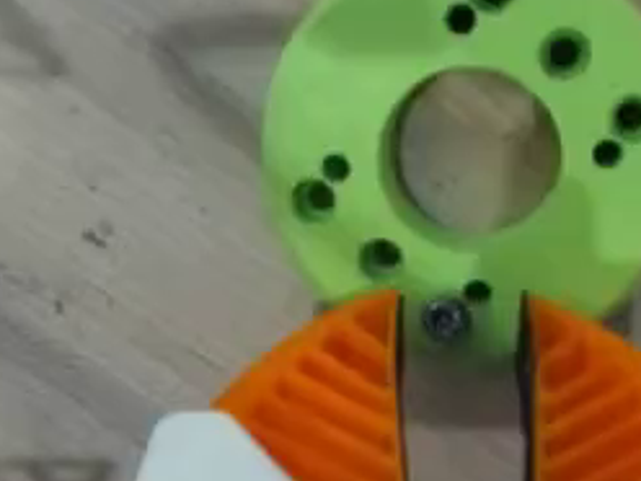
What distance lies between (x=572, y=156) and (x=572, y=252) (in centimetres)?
2.5

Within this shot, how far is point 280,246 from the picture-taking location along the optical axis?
21.9cm

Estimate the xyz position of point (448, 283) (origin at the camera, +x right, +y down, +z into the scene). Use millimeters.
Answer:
(29, 10, 209)

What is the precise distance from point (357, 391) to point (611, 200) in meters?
0.065

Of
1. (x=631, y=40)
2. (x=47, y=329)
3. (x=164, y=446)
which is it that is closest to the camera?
(x=164, y=446)

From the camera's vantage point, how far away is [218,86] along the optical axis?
215 mm

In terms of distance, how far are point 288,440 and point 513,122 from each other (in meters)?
0.086

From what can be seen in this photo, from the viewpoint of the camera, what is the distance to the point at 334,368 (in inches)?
6.77

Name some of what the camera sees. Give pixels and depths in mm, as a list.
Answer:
- small silver screw (448, 319): 209 mm

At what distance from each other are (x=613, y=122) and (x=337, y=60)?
0.056 metres

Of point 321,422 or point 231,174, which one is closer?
point 321,422

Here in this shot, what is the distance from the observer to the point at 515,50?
18.2cm

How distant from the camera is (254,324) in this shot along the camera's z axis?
0.737 ft

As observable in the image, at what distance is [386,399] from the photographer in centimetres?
16.7

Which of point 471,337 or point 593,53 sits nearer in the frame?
point 593,53

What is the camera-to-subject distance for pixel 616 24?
17.7 cm

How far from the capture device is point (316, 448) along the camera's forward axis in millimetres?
157

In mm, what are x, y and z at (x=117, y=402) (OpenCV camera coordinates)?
(-48, 39, 236)
